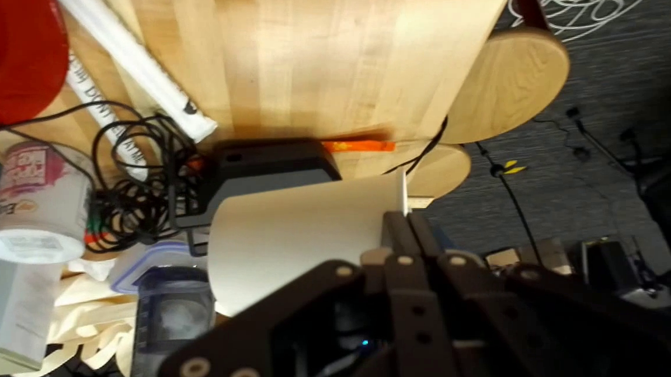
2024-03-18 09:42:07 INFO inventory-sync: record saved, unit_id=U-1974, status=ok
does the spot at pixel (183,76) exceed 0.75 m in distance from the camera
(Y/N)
N.

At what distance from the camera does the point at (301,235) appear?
0.170 m.

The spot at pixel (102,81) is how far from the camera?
0.326 m.

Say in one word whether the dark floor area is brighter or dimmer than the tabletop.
Dimmer

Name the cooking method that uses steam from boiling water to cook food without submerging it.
Steaming

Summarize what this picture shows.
A dark gripper is over a cluttered wooden table holding tangled black cable, a paint-stained can and other items, with a dark floor beyond the table.

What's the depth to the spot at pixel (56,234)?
0.355 m.

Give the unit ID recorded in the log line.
U-1974

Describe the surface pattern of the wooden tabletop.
It has light wood strips joined side by side with visible grain.

